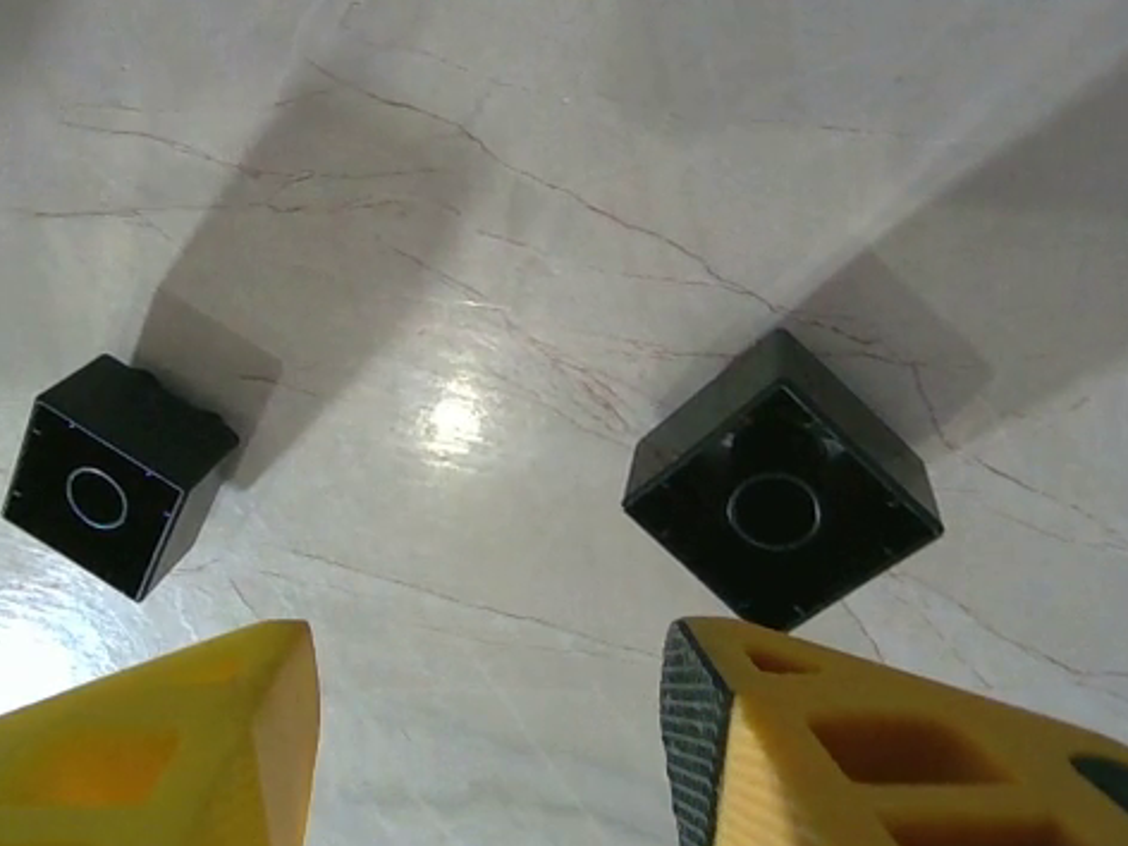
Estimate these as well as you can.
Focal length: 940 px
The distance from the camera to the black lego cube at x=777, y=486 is 0.13 m.
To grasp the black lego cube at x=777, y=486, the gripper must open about 0.03 m.
